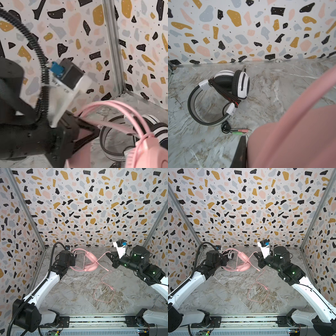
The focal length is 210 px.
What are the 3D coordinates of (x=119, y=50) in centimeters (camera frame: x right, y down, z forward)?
(15.2, -12.7, 89.1)

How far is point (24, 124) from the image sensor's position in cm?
31.1

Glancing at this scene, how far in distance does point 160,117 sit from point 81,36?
39.8 cm

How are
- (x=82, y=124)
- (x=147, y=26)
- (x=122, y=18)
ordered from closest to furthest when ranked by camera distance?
(x=82, y=124), (x=147, y=26), (x=122, y=18)

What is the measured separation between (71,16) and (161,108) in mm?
452

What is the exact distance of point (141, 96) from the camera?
90.2 centimetres

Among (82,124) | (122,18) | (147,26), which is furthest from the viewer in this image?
(122,18)

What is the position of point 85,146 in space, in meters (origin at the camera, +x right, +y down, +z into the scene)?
(0.005, 0.104, 0.377)

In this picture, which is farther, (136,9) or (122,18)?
(122,18)

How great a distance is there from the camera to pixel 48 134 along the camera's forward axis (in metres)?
0.330

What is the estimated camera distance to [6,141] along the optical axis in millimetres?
298

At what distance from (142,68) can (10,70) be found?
0.622 m

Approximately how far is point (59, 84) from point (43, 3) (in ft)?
1.553

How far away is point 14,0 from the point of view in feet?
2.277

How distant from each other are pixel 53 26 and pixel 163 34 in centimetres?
35.6

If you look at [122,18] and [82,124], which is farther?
[122,18]

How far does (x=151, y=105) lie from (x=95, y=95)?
0.802 ft

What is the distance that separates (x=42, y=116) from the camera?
1.050ft

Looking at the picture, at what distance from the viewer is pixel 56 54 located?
0.796 meters

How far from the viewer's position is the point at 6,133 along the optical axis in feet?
0.981

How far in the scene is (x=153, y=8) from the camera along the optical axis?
2.188 ft

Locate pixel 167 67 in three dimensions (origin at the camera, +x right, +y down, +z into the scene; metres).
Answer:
(0.289, -0.055, 0.703)
